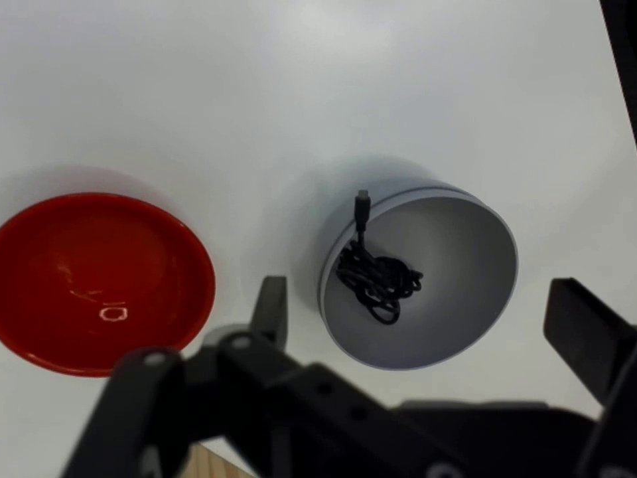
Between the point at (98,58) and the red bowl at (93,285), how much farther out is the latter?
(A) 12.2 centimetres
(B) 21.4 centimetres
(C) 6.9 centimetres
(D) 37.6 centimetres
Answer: (C)
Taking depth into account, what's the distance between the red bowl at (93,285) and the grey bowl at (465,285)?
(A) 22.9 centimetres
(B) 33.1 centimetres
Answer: (B)
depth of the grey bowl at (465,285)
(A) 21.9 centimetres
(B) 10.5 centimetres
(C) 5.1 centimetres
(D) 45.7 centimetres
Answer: (D)
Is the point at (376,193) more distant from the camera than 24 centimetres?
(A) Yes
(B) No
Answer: (A)
